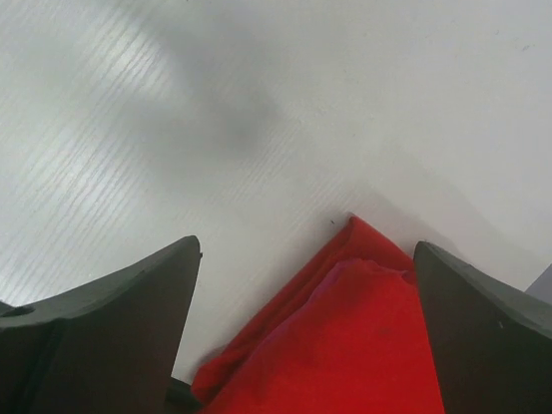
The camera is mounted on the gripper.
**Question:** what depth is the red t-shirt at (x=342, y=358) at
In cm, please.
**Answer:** Approximately 25.4 cm

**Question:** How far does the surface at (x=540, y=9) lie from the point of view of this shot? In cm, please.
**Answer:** Approximately 27.5 cm

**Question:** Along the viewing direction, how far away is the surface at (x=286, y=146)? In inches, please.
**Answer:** Approximately 10.3 in

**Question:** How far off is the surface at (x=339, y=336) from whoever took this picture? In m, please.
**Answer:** Approximately 0.248 m

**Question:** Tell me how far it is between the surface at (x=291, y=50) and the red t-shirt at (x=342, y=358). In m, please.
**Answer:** Approximately 0.201 m

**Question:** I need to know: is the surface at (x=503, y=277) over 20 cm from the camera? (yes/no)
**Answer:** Yes

